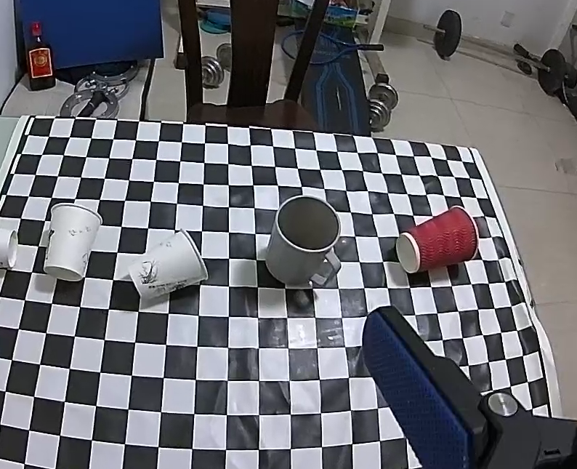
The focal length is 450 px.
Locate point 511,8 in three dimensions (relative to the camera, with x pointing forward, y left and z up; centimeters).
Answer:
(247.2, -160.2, 140.1)

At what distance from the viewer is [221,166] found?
2.382 ft

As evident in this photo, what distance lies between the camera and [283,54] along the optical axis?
6.900ft

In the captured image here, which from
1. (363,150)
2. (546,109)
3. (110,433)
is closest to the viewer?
(110,433)

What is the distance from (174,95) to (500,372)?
4.405ft

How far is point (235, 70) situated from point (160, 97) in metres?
0.378

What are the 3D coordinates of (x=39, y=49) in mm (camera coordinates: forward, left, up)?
(1090, 722, 547)

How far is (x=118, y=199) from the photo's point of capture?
25.46 inches

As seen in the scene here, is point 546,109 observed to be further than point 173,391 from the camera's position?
Yes

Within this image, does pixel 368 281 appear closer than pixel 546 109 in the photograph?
Yes

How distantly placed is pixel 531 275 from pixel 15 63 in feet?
6.968

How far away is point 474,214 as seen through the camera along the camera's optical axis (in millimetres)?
789

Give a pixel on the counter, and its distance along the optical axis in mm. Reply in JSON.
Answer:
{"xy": [210, 449], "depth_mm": 488}

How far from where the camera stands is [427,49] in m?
2.588

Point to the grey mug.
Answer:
(302,240)

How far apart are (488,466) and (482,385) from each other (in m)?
0.624

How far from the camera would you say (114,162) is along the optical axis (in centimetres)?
68.4

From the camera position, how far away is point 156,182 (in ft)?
2.229

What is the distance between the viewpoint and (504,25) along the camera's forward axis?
2.599 m
